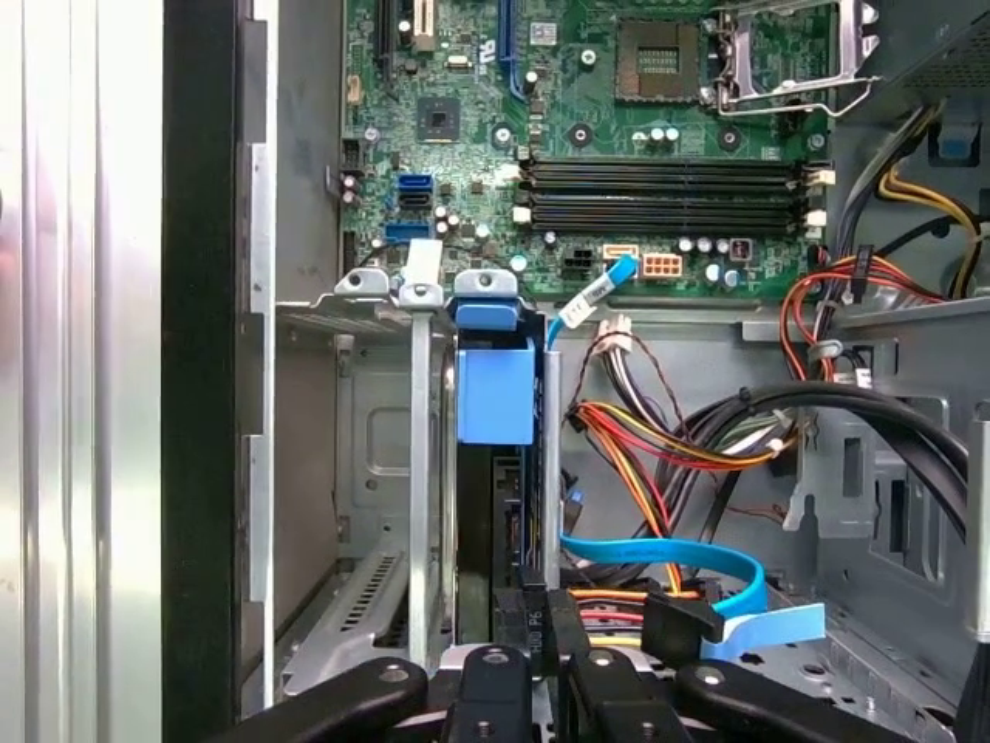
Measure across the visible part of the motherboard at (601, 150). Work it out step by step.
Real span: about 24.1 cm
Edge pixels: (344, 150), (826, 150)
Span in pixels = 826 - 344 = 482 px
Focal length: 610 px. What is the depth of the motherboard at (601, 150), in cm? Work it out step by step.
Distance from the camera = focal length * real span / span in pixels = 610 * 24.1 / 482 = 30.5 cm
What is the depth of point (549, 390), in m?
0.18
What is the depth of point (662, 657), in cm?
12.6
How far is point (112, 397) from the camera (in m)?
0.33
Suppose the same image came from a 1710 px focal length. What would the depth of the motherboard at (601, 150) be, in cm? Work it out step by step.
Distance from the camera = focal length * real span / span in pixels = 1710 * 24.1 / 482 = 85.5 cm
